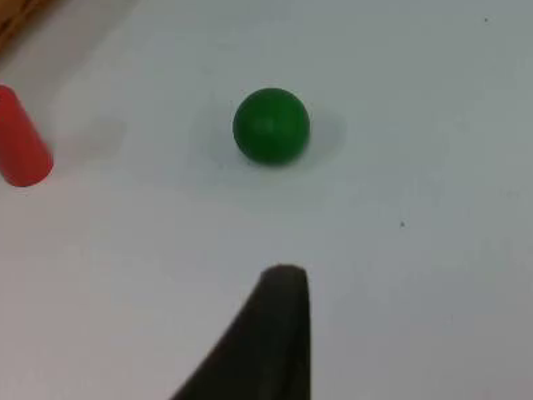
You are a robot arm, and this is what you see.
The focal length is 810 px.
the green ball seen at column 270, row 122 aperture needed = 4.3 cm
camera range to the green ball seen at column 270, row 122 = 45.7 cm
